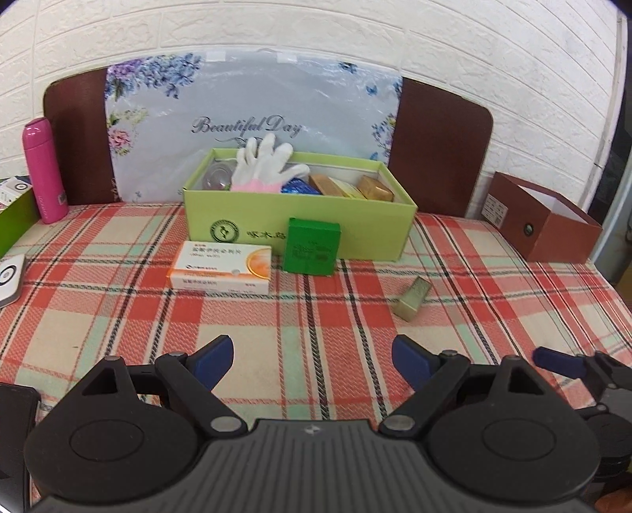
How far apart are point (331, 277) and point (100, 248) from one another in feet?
1.057

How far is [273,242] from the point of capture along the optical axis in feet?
1.161

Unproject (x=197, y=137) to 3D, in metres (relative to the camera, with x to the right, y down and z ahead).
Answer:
(-0.181, -0.204, 0.407)

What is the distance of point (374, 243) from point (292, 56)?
0.994 feet

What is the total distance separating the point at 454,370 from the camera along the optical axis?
83 mm

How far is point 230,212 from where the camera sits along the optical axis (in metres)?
0.321

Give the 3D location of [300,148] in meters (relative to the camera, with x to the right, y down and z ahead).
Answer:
(-0.019, -0.188, 0.442)

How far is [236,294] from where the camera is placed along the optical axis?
1.013ft

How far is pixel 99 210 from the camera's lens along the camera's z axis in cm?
41.1

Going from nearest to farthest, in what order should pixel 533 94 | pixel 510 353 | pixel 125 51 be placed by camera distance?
pixel 510 353 → pixel 125 51 → pixel 533 94

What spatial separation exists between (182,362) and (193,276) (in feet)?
0.691

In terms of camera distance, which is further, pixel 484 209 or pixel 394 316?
pixel 484 209

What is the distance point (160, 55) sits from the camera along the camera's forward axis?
0.320 meters

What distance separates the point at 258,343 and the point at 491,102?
588 millimetres

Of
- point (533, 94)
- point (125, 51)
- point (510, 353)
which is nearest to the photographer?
point (510, 353)

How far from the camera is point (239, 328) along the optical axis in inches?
10.85

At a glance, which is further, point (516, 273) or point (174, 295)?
point (516, 273)

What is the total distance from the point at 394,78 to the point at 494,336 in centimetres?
40.6

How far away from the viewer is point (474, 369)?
85 mm

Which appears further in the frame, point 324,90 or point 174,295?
point 324,90

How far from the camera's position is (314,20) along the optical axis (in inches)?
13.09

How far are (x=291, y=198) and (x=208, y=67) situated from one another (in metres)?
0.258

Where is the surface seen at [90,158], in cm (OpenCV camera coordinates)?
(-39.4, -19.4, 38.5)
